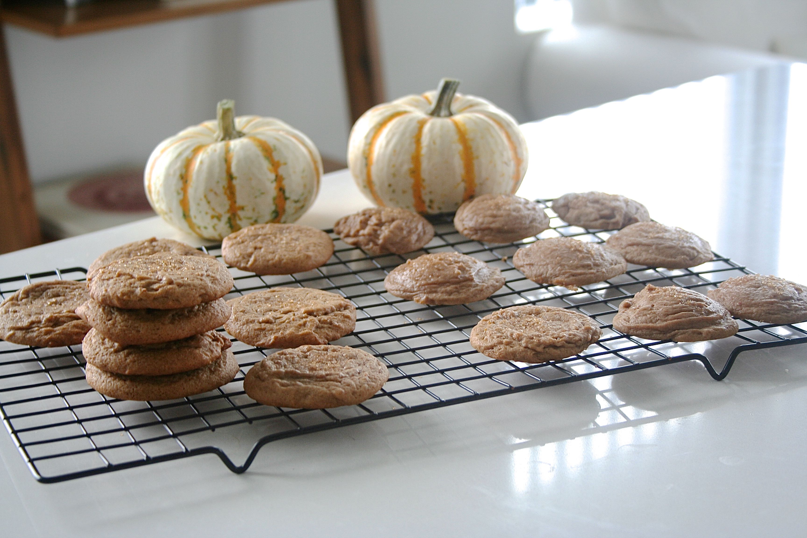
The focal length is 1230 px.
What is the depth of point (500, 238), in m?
0.718
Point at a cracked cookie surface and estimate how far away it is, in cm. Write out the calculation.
Pixel: (315, 377)
Opposite edges: (244, 382), (387, 373)
Apparent size = sqrt((387 - 244)^2 + (382 - 373)^2) = 143 px
Actual size: about 6.4 cm
Depth = focal length * actual size / apparent size = 1230 * 6.4 / 143 = 55.0 cm
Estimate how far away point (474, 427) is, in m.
0.542
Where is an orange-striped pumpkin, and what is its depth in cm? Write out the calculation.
Pixel: (435, 150)
Opposite edges: (348, 156), (525, 145)
Apparent size = sqrt((525 - 348)^2 + (156 - 145)^2) = 177 px
Actual size: about 11.3 cm
Depth = focal length * actual size / apparent size = 1230 * 11.3 / 177 = 78.5 cm
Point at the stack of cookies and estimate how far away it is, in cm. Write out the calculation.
Pixel: (157, 327)
Opposite edges: (90, 385), (225, 269)
Apparent size = sqrt((225 - 90)^2 + (385 - 269)^2) = 178 px
Actual size: about 7.9 cm
Depth = focal length * actual size / apparent size = 1230 * 7.9 / 178 = 54.6 cm
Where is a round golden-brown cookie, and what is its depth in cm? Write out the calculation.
Pixel: (153, 322)
Opposite edges: (76, 312), (228, 319)
Apparent size = sqrt((228 - 76)^2 + (319 - 312)^2) = 152 px
Actual size: about 6.6 cm
Depth = focal length * actual size / apparent size = 1230 * 6.6 / 152 = 53.4 cm
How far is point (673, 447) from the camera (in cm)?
52.4
